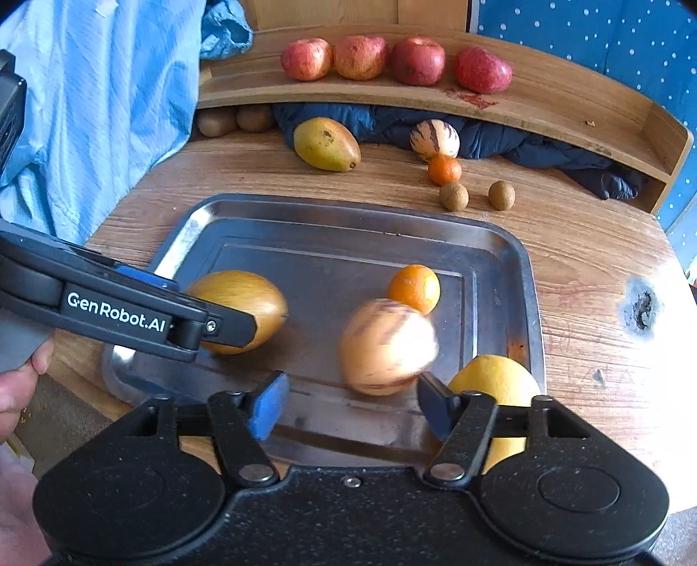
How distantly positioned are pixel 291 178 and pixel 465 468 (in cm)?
31.5

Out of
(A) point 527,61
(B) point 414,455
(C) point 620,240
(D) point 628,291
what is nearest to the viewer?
(B) point 414,455

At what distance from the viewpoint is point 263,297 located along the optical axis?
18.0cm

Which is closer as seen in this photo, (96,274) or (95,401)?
(96,274)

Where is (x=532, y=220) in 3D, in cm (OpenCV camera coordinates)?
(17.2, -7.5, 27.1)

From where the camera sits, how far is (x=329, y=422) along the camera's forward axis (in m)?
0.18

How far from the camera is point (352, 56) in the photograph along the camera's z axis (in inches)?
11.38

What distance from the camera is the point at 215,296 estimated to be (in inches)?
6.86

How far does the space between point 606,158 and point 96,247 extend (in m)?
0.60

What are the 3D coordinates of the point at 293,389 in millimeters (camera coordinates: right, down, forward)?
(-36, 54, 190)

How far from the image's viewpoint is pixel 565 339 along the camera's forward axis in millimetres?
199

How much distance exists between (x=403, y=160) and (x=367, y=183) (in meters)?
0.06

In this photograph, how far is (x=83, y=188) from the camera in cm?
26.7

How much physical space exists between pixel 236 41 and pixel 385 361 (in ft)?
1.44

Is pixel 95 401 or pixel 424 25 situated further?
pixel 424 25

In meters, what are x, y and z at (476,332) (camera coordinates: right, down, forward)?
(0.083, 0.022, 0.207)

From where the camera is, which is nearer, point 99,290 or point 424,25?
point 99,290

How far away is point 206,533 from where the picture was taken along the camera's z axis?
0.124ft

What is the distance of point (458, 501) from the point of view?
0.158 ft

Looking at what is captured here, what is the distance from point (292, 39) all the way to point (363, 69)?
13.6cm

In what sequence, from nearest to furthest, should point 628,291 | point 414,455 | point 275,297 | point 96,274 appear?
point 96,274 < point 414,455 < point 275,297 < point 628,291

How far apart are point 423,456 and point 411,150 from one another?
12.37 inches

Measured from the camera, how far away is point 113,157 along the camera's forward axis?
0.28 meters
